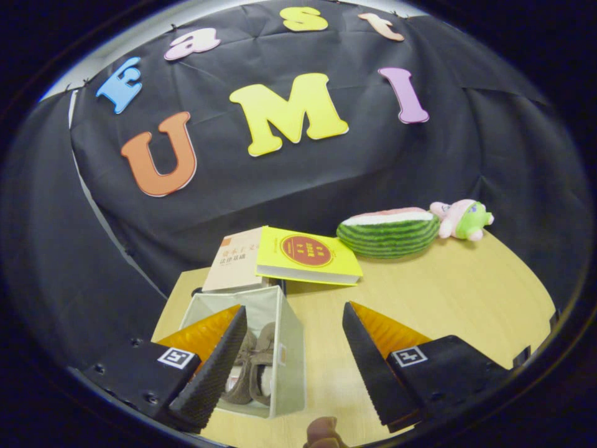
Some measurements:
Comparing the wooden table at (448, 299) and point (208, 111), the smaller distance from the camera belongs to the wooden table at (448, 299).
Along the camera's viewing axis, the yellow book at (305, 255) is 48.1 centimetres out.
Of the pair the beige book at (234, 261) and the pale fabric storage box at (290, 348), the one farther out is the beige book.
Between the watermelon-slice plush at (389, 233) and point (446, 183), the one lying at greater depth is point (446, 183).
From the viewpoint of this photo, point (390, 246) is 47.2 centimetres away.
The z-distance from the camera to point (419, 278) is 43.2 centimetres.
